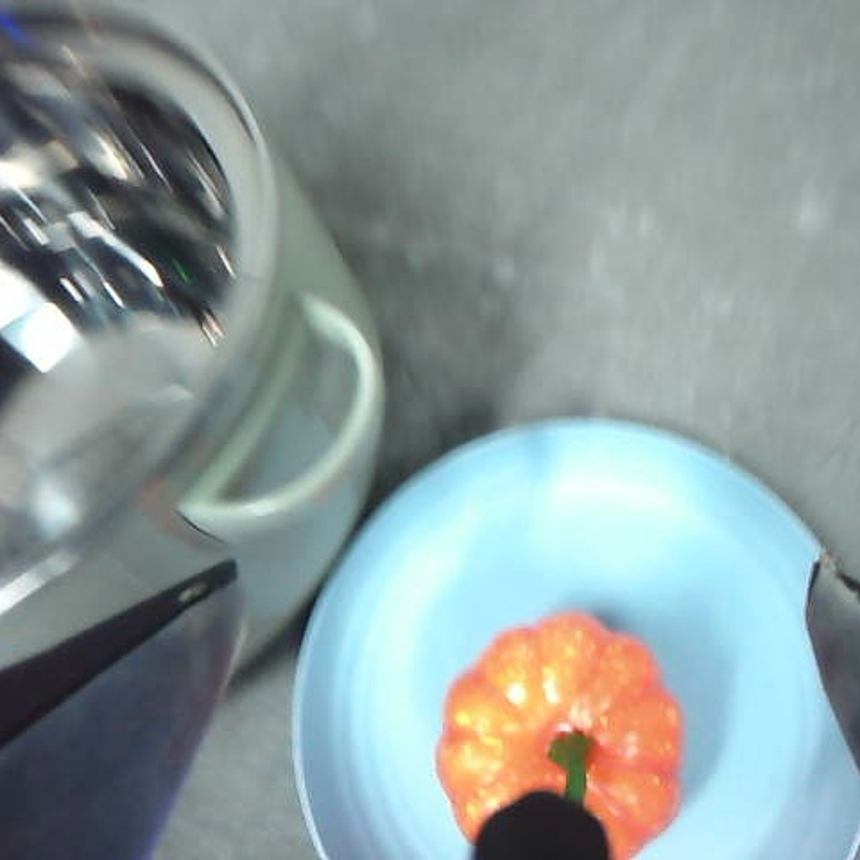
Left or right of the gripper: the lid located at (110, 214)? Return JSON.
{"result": "left"}
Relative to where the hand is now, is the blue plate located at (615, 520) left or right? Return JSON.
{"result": "right"}
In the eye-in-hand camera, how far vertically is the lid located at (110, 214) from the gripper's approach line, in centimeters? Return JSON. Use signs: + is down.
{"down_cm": -3.4}
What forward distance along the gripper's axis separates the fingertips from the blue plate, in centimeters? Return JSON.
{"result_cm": 17.4}
